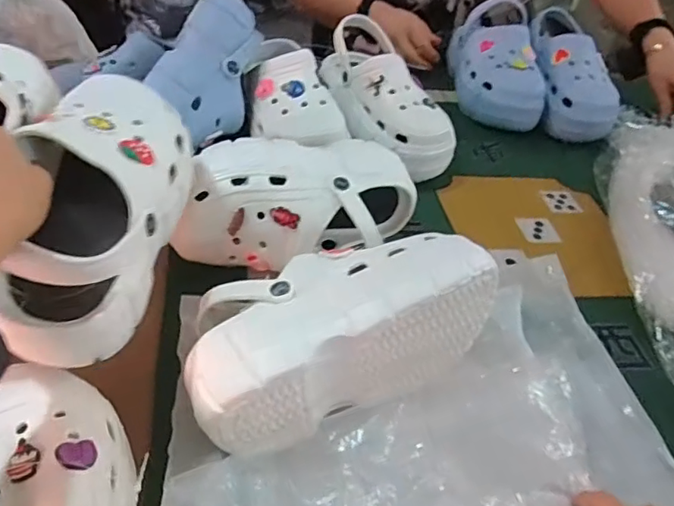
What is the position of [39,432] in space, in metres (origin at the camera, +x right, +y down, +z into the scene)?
(-0.184, 0.110, 0.338)

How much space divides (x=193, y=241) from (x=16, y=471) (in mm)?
264

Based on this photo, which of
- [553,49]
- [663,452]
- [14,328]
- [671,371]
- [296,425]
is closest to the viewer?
[14,328]

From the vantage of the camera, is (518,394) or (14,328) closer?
(14,328)

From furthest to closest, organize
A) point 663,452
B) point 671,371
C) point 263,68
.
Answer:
point 263,68
point 671,371
point 663,452

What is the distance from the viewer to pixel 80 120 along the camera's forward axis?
1.306 ft

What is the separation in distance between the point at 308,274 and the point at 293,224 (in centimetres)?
9.5

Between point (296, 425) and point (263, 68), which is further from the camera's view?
point (263, 68)

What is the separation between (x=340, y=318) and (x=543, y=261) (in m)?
0.28

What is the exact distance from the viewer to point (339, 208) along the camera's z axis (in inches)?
20.62

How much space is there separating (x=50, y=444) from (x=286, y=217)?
0.893 feet

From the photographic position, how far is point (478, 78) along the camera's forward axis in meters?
0.86

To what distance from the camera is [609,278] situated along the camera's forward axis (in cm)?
61.9

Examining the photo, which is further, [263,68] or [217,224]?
[263,68]

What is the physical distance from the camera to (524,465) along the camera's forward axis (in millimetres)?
439

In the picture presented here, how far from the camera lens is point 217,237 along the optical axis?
21.04 inches

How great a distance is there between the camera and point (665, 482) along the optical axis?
0.45 metres

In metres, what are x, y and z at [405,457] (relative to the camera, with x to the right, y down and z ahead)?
(0.049, 0.148, 0.411)

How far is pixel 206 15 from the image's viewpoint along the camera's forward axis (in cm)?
64.5

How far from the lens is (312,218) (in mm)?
526

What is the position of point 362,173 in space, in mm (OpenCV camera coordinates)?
(24, -78, 541)

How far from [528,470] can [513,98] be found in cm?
59.5

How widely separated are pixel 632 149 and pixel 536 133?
0.467ft
